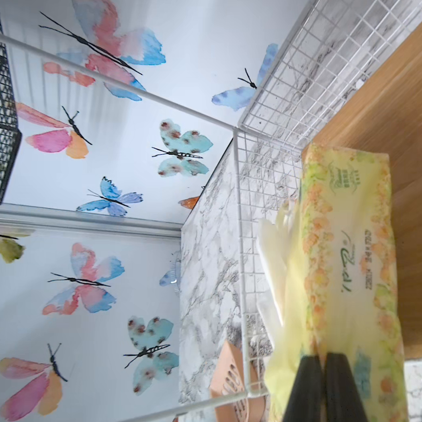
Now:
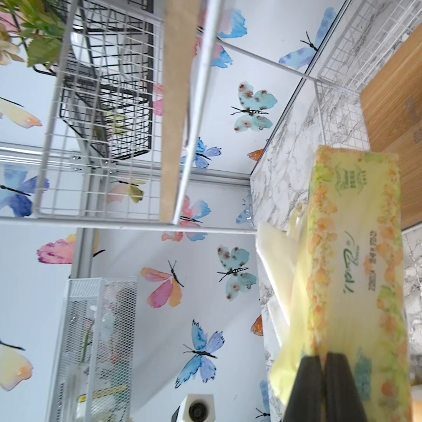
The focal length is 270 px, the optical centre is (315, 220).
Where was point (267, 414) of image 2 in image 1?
out of view
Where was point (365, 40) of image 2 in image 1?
[310, 85]
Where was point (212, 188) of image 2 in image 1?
[130, 241]
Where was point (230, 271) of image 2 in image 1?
[142, 352]
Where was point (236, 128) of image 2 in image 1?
[160, 172]
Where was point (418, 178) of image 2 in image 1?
hidden
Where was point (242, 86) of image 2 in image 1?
[164, 124]
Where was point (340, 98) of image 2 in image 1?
[280, 152]
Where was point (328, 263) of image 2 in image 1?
moved
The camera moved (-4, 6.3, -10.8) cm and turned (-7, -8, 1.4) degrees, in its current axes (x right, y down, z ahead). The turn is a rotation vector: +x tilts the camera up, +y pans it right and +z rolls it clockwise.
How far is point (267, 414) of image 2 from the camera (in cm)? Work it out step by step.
Match in image 1: out of view, so can't triangulate
Depth ~ 69.8 cm
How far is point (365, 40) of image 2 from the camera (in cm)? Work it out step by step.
Match in image 1: (310, 85)
Lens distortion: small, but non-square pixels can throw off triangulation
Depth ~ 38.8 cm
